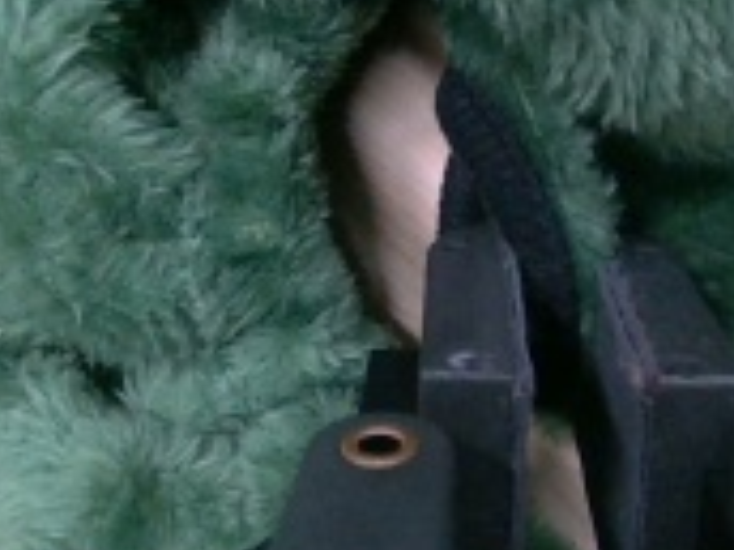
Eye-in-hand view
Along the viewing direction, how far away is the point at (552, 57)? [centimeters] -> Looks like 7.7 centimeters.
Along the viewing direction, how far away is the point at (339, 193)? [centimeters] -> Looks like 12.6 centimeters.
Along the viewing direction, how far away is the point at (70, 121)? [centimeters] -> Looks like 10.0 centimeters.
Along the viewing direction, how far away is the point at (70, 211)? [centimeters] -> Looks like 10.1 centimeters.
Along the viewing direction, how far away is the point at (36, 462)? [centimeters] -> Looks like 10.0 centimeters.
Along the viewing direction, how far away is the point at (527, 283)? [centimeters] -> Looks like 9.1 centimeters.
How far do you reckon the point at (70, 121) is from the point at (552, 57)? [centimeters] -> ~5.2 centimeters
